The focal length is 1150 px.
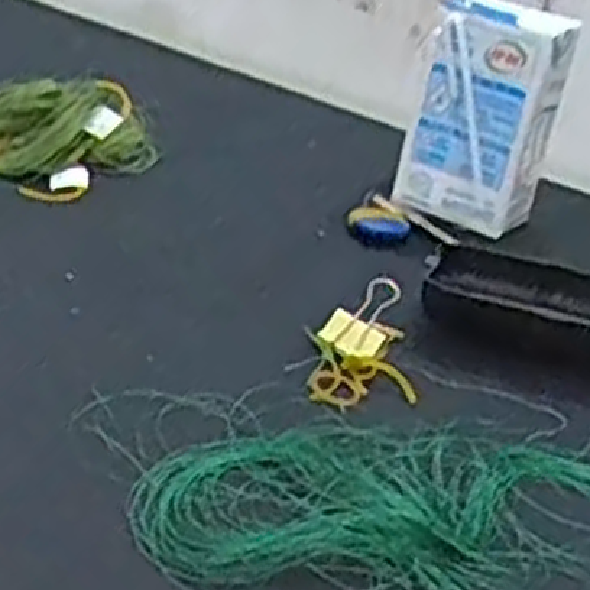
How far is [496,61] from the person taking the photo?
22.09 inches

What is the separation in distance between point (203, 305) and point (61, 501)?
0.476ft

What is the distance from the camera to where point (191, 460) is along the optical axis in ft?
1.31

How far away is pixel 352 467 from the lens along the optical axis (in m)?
0.39

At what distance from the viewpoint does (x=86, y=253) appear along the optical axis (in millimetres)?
526

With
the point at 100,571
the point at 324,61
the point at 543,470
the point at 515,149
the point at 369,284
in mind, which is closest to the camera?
the point at 100,571

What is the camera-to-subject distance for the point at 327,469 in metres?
0.39

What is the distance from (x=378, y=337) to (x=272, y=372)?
0.153 feet

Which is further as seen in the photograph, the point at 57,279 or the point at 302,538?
the point at 57,279

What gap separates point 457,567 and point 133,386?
0.14m

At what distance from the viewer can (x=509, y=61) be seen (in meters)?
0.56

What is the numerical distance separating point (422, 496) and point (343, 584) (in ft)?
0.17

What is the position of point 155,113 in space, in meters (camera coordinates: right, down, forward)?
(-0.078, -0.101, 0.653)

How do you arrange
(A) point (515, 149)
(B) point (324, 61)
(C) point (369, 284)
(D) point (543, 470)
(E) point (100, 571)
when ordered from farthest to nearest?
(B) point (324, 61) > (A) point (515, 149) > (C) point (369, 284) > (D) point (543, 470) > (E) point (100, 571)

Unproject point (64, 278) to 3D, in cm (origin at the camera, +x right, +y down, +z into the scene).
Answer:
(-10.1, -0.7, 50.4)

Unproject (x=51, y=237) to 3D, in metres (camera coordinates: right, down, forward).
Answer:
(-0.112, -0.026, 0.530)

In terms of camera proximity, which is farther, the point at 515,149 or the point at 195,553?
the point at 515,149

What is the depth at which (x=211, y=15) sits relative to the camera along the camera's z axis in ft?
5.30

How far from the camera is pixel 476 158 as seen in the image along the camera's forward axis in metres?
0.58

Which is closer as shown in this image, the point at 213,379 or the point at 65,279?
the point at 213,379

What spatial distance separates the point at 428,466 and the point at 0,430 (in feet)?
0.50

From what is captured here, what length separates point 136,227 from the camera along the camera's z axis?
0.56 meters

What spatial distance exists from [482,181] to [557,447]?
18.2cm
